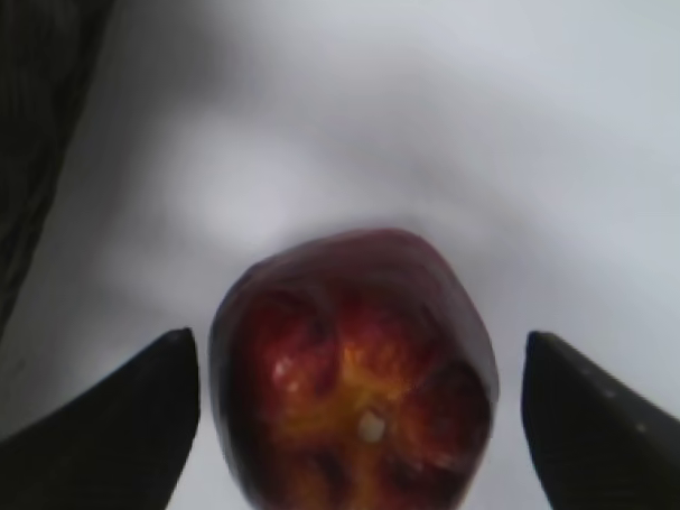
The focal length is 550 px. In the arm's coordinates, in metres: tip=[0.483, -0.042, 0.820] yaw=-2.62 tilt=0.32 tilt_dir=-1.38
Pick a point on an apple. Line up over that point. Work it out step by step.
Apple: at (352, 365)
Where the gripper would land: (361, 374)
Offset right in the picture ≈ -0.004 m
Offset up in the picture ≈ 0.008 m
Picture right, in the arm's axes = (cos(yaw), sin(yaw)) = (cos(-2.62), sin(-2.62)) = (-0.867, -0.498)
Picture up, in the arm's axes = (-sin(yaw), cos(yaw)) = (0.498, -0.867)
Move = offset right × picture right + offset up × picture up = -0.004 × (-0.867, -0.498) + 0.008 × (0.498, -0.867) = (0.007, -0.005) m
Target = tip + move = (0.483, -0.042) + (0.007, -0.005) = (0.490, -0.047) m
Distance to move = √(0.007² + (-0.005)²) = 0.009 m
Lined up to begin with (within 0.02 m)? 0.009 < 0.02, so yes
